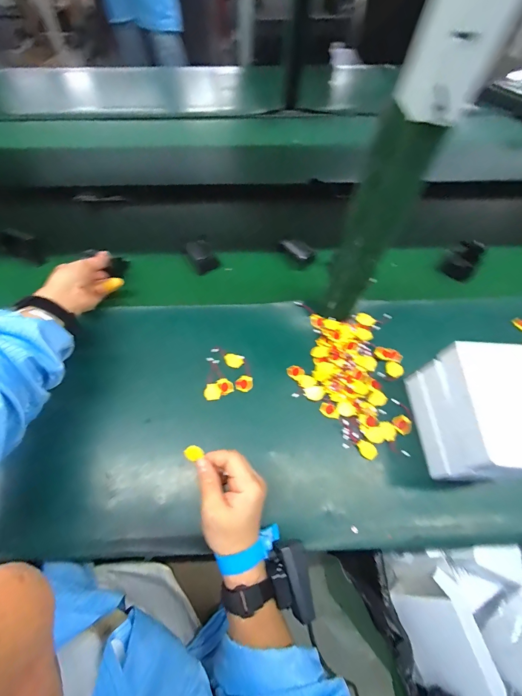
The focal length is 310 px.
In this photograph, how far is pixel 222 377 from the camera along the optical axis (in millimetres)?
465

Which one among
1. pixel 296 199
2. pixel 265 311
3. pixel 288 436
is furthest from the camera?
pixel 296 199

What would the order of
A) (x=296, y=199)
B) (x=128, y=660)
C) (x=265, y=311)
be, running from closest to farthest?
(x=128, y=660)
(x=265, y=311)
(x=296, y=199)

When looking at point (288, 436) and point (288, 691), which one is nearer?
point (288, 691)

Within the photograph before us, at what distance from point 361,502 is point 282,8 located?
157.5 centimetres

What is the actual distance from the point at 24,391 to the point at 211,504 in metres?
0.262

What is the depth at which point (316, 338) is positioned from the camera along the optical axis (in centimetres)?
50.0

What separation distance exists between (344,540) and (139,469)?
27.6cm

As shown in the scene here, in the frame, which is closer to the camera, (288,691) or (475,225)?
(288,691)

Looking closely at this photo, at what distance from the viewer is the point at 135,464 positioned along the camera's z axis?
1.369ft

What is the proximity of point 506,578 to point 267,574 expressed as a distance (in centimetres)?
42.2

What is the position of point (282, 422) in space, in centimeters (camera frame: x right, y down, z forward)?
(3.0, 11.0, 45.5)

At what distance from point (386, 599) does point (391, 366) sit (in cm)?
35.2

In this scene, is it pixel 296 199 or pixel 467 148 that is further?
pixel 467 148

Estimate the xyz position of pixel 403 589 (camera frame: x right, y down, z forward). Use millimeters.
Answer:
(216, 369, 489)

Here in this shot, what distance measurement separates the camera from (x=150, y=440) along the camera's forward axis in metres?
0.431

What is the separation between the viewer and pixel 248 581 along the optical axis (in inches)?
12.74

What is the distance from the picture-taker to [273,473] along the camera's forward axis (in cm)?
42.8

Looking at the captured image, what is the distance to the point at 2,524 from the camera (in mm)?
349

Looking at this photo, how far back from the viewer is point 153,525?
382 millimetres

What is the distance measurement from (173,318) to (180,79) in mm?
1056

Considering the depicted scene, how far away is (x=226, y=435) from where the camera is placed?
451mm

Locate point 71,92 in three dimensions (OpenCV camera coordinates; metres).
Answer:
(-0.665, -0.896, 1.035)
